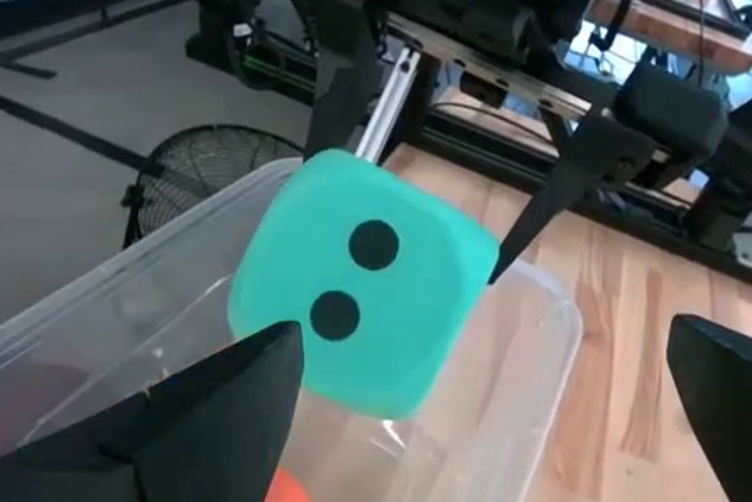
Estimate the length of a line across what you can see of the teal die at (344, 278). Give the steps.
Real span ≈ 7.8 cm
Endpoints: (256, 231), (456, 338)
Span in the image = √((456 − 256)² + (338 − 231)²) = 227 px
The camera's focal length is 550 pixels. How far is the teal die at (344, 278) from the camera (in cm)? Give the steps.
Distance from the camera = focal length × real span ÷ span in the image = 550 × 7.8 ÷ 227 = 18.9 cm
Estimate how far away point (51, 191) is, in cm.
151.5
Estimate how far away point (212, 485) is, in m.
0.073
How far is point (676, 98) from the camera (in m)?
0.197
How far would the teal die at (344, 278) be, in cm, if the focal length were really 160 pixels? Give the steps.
Distance from the camera = focal length × real span ÷ span in the image = 160 × 7.8 ÷ 227 = 5.5 cm
